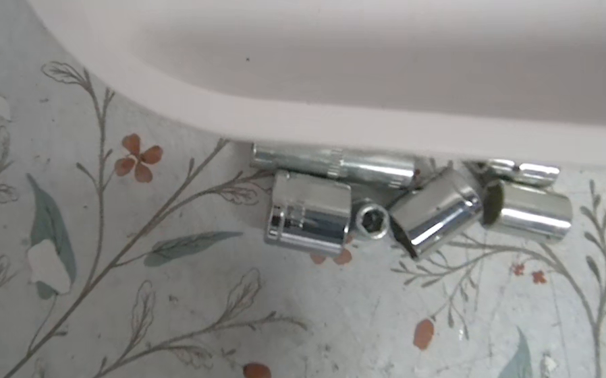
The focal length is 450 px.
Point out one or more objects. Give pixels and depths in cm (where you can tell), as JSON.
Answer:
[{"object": "screws", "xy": [415, 208], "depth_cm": 13.6}, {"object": "storage box", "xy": [65, 3]}]

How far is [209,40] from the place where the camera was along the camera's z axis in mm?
132

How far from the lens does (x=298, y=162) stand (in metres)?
0.133

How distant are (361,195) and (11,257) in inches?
4.19

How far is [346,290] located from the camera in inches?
5.35

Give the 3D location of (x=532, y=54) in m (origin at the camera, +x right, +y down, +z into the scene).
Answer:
(0.064, -0.036, 0.137)

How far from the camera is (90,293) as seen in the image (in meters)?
0.130

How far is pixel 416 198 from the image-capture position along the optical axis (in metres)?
0.136

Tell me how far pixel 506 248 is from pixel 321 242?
0.053 m

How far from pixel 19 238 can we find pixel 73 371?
0.041 metres

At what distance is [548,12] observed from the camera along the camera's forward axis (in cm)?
13.7

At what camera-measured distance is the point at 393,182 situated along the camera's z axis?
0.136m

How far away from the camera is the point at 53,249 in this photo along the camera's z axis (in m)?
0.130

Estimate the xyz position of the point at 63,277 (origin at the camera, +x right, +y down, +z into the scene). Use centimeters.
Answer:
(-7.3, 2.5, 13.0)
